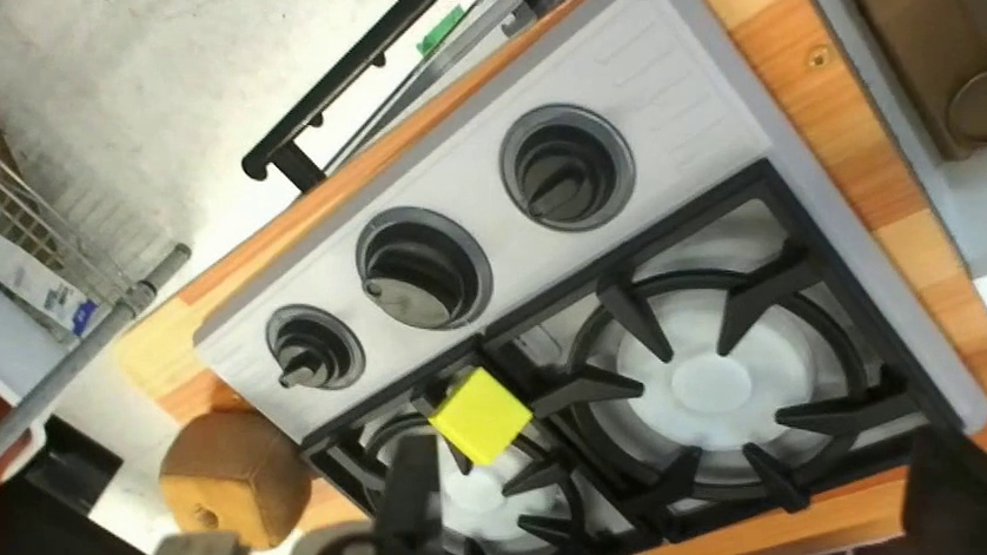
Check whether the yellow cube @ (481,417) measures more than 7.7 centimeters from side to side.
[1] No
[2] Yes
1
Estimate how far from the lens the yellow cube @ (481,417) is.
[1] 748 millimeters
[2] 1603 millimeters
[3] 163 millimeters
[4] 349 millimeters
4
